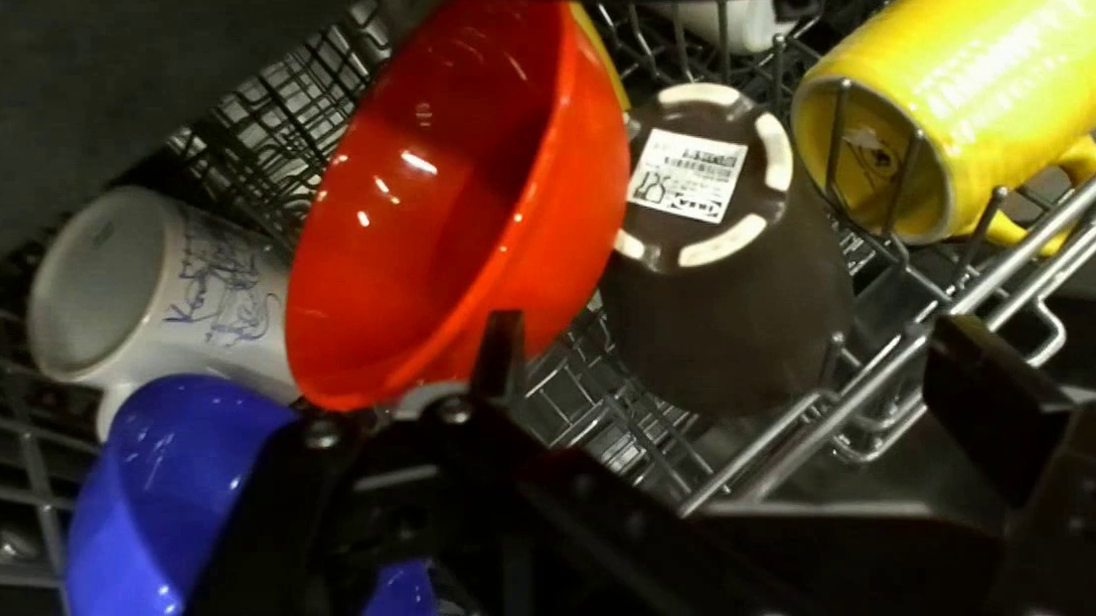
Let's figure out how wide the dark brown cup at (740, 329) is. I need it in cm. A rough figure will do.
7 cm
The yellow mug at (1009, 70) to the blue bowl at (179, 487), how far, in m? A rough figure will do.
0.29 m
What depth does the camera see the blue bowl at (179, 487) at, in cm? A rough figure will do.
21 cm
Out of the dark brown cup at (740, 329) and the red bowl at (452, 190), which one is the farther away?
the red bowl
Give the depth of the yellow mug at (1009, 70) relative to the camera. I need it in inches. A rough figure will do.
10 in
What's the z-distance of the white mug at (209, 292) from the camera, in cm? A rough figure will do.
28 cm
